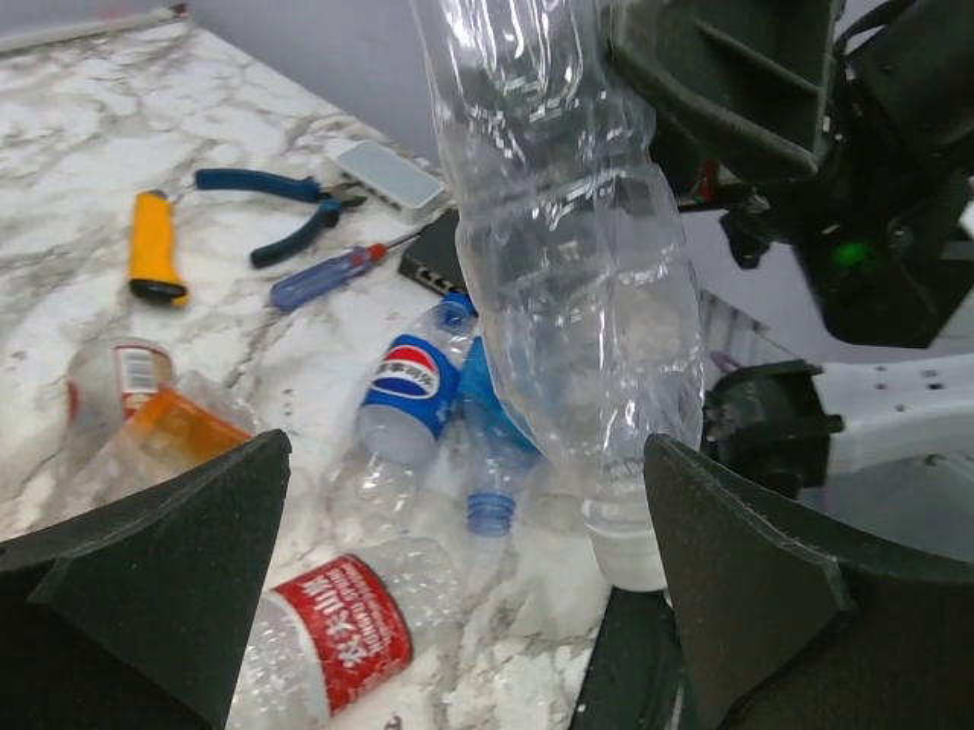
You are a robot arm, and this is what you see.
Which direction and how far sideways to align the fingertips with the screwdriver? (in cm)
Left: 13.1cm
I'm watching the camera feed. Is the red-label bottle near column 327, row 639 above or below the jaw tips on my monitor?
Below
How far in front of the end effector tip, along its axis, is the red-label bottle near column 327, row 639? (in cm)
About 0.5cm
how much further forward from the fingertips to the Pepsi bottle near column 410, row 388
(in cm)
About 17.0cm
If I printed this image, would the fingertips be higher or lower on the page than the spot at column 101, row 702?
Higher
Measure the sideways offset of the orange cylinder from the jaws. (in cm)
Left: 25.3cm
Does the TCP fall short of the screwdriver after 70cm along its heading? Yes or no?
No
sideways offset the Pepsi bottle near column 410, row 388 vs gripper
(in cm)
Left: 4.9cm
